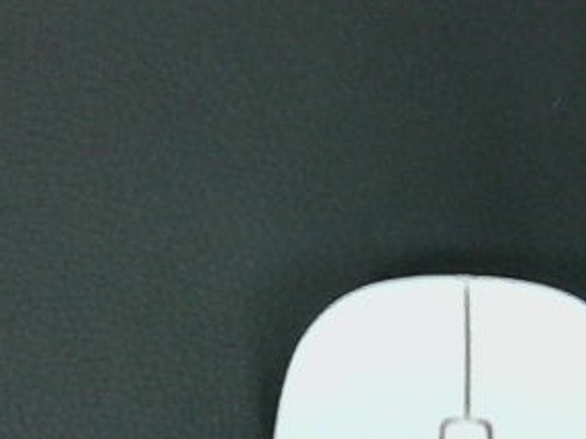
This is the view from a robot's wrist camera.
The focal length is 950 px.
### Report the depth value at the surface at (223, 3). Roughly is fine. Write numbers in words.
Fifteen centimetres

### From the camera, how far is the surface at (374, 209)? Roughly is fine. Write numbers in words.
Fifteen centimetres

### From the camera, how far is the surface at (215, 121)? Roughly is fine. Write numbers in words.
Fifteen centimetres

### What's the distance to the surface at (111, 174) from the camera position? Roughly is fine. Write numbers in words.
Sixteen centimetres

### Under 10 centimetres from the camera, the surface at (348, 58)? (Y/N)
N

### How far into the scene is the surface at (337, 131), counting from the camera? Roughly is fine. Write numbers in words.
Fifteen centimetres

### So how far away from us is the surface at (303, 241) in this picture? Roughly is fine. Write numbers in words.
Fifteen centimetres

